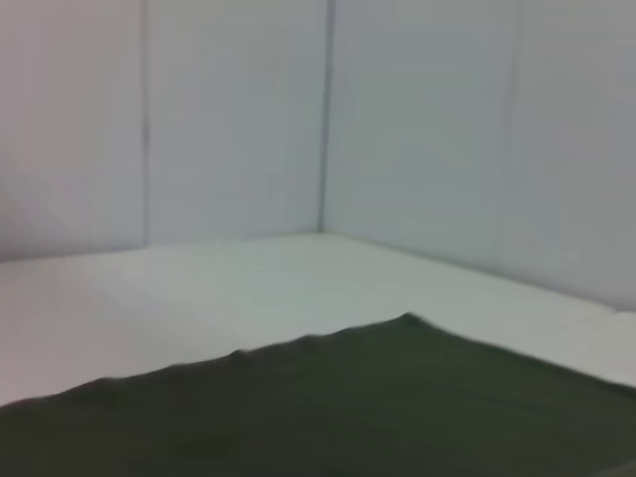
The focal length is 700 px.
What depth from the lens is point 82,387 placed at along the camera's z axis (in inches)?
21.84

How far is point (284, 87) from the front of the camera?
119.1 centimetres

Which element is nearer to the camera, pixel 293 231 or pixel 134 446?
pixel 134 446

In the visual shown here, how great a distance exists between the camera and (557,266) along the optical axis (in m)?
1.006

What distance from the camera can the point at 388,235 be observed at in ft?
4.013

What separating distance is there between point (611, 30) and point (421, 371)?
1.829 ft

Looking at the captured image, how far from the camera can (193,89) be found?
1.072 metres

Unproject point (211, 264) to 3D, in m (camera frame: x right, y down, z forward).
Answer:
(-0.151, 0.038, 0.992)

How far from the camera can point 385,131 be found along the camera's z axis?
1199 mm

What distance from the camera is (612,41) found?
3.019 feet

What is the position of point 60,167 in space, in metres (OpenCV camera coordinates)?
(-0.353, -0.098, 0.957)

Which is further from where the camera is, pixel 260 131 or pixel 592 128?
pixel 260 131

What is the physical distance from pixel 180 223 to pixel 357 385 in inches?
22.76

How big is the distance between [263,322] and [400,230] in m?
0.502

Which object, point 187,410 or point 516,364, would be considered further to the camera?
point 516,364

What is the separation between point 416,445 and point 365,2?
0.885 m

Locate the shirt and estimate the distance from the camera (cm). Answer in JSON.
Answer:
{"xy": [349, 412], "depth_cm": 54.7}

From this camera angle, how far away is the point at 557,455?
0.498 m
